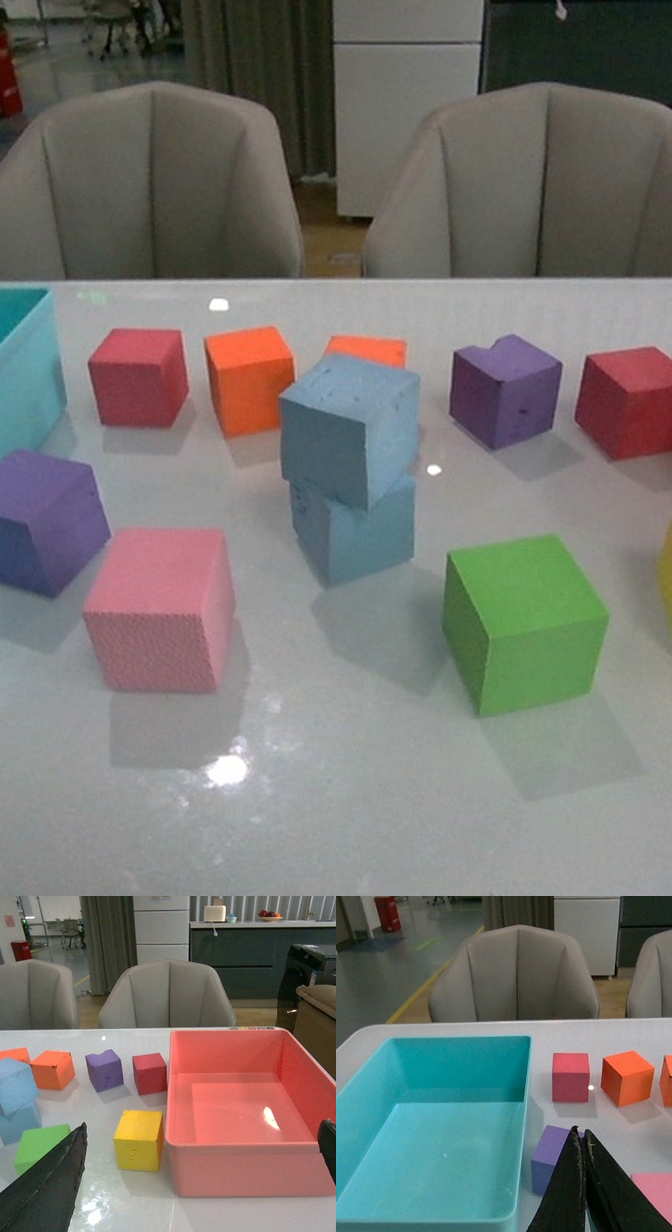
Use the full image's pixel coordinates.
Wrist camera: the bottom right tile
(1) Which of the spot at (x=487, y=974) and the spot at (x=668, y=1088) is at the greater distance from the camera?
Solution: The spot at (x=487, y=974).
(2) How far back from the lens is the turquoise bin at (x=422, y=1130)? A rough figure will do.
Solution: 525 mm.
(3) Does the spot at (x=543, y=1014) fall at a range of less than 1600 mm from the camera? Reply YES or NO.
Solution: YES.
